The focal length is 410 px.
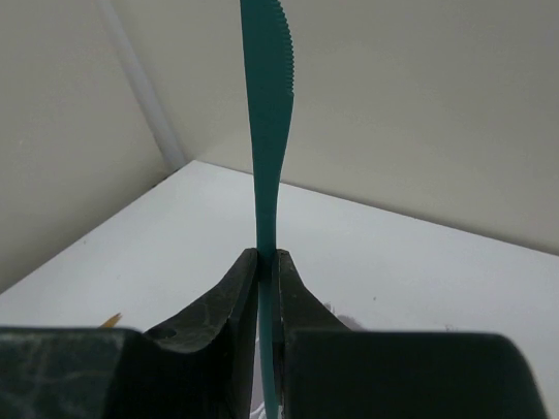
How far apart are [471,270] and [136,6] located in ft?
2.047

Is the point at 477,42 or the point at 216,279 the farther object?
the point at 216,279

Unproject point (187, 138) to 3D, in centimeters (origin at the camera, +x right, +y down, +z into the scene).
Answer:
(-18.1, -14.0, 80.1)

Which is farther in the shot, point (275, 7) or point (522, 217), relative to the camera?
point (522, 217)

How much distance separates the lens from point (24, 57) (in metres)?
0.616

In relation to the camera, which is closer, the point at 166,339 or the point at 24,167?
the point at 166,339

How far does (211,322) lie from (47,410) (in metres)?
0.052

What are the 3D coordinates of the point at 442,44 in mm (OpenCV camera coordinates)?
(155, -157, 381)

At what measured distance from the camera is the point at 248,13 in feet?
0.355

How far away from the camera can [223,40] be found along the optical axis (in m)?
0.566

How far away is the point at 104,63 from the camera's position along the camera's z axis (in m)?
0.710

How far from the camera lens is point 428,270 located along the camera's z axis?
18.32 inches

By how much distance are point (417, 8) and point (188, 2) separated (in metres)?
0.334

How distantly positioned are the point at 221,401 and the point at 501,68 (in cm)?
39.8

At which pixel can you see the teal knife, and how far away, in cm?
[269,119], 12.3 cm

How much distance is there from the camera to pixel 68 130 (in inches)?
27.15

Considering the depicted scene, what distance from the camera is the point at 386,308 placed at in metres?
0.437

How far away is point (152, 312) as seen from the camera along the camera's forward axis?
51.1cm
